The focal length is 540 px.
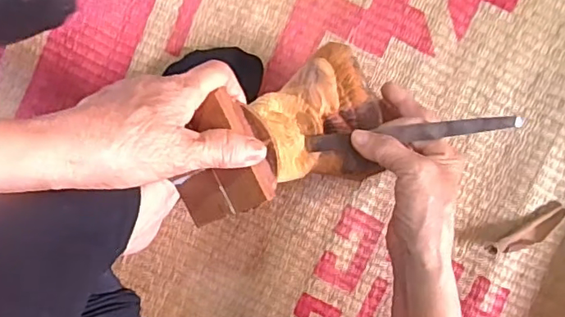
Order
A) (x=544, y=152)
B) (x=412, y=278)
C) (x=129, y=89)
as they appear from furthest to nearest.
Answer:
(x=544, y=152)
(x=412, y=278)
(x=129, y=89)

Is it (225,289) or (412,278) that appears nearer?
(412,278)

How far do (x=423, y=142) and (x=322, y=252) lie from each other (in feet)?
0.499

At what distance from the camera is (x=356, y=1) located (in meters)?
0.514

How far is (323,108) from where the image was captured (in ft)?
1.465

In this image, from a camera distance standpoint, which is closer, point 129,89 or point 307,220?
point 129,89

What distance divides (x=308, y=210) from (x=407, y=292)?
141 mm

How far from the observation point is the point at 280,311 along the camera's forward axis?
514 millimetres

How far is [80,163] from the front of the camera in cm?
28.0

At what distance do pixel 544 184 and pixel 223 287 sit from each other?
1.045 feet

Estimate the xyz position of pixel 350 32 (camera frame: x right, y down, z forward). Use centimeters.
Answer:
(6.4, -11.5, 51.3)

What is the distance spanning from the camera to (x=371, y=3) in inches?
20.20

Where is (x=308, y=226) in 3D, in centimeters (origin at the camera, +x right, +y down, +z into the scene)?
(2.5, 6.7, 51.4)

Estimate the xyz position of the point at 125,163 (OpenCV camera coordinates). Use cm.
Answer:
(-8.4, 0.4, 29.1)

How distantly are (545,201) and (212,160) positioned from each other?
341mm

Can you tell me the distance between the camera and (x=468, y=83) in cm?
51.2

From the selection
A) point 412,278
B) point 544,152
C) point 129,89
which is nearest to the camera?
point 129,89

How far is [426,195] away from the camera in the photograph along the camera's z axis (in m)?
0.397

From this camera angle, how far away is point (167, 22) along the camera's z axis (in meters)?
0.524

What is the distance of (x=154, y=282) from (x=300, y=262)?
0.144 m

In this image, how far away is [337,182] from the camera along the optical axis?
1.692ft

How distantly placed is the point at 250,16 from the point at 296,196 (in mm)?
175
